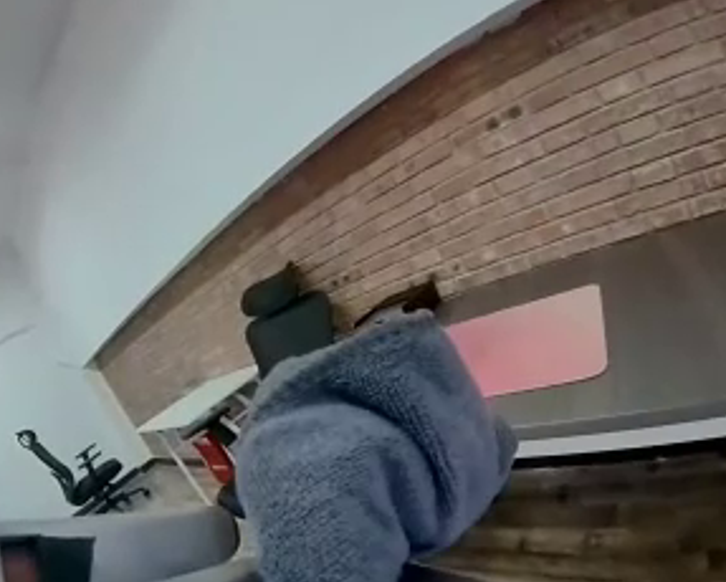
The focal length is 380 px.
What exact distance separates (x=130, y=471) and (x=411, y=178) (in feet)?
13.14

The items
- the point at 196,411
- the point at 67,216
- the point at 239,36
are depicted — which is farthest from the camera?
the point at 67,216

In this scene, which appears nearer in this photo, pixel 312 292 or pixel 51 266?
pixel 312 292

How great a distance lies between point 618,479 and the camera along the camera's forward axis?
1073mm

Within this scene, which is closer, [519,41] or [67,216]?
[519,41]

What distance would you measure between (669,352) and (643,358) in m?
0.03

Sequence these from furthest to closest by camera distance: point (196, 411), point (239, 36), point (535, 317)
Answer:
1. point (196, 411)
2. point (239, 36)
3. point (535, 317)

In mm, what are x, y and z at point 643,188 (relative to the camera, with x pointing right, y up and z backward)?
(751, 299, -932)

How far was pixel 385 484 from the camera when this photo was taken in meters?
0.08

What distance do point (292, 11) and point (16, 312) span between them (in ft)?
14.39

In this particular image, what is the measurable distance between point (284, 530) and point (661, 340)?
0.59 metres

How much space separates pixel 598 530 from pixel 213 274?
2034mm

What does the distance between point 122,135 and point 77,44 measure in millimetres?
720

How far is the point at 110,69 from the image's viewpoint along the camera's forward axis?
1666 millimetres

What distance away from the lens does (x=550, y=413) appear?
0.44 meters

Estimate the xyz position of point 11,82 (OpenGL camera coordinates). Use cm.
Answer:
(-232.5, 158.0, -191.9)

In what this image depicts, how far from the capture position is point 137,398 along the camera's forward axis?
3.37 metres

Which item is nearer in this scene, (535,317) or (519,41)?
(535,317)

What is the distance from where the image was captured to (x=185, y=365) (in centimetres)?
251.6

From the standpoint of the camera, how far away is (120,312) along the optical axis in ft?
8.30

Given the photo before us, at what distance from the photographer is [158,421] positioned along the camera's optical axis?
6.188 feet

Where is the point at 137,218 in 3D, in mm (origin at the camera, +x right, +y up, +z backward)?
(-1250, 447, -1965)

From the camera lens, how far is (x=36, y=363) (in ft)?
10.89
